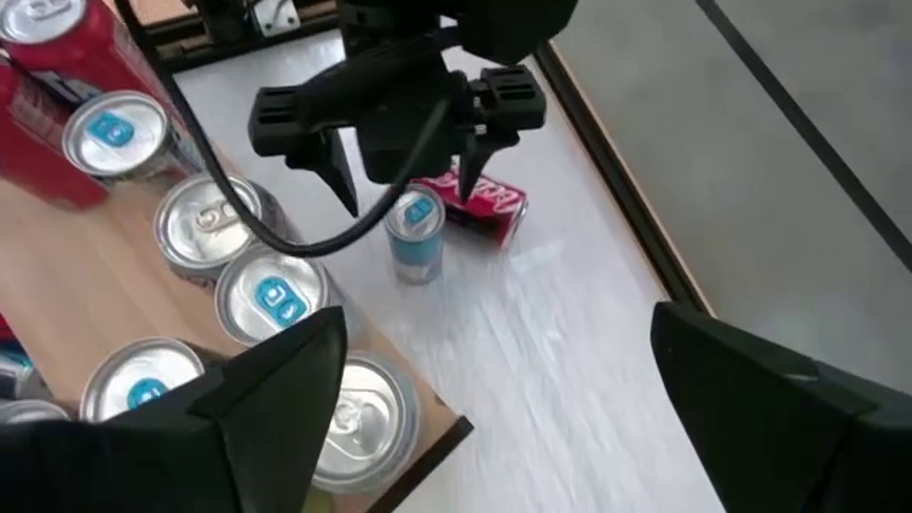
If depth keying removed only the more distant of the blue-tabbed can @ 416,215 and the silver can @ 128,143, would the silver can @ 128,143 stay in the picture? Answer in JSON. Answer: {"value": "yes"}
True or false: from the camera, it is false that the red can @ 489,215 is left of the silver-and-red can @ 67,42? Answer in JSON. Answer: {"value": "true"}
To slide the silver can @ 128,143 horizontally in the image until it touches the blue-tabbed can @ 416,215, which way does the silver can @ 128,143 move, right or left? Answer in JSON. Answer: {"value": "right"}
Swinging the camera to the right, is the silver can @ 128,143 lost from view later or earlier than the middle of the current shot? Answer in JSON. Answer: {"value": "earlier"}
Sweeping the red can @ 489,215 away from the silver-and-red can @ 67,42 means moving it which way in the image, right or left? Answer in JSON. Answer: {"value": "right"}
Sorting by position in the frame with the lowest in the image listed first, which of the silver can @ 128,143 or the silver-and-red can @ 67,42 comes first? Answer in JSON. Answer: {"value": "the silver can"}
